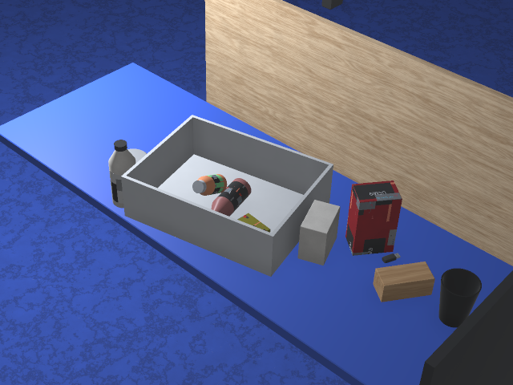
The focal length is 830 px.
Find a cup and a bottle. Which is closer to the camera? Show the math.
Cup: pixel (454, 303), depth ≈ 169.1 cm
Bottle: pixel (232, 196), depth ≈ 197.8 cm
Compare the depths: 169.1 < 197.8
Answer: cup
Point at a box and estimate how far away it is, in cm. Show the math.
Position in the image: (318, 232)
Endpoints: (310, 262), (326, 203)
Size in pixels = sqrt((326 - 310)^2 + (262 - 203)^2) = 61 px
True size ≈ 13.8 cm
Distance = focal length * true size / size in pixels = 830 * 13.8 / 61 = 187.8 cm
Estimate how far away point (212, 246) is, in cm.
189.2
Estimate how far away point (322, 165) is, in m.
1.986
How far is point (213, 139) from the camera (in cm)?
212.2
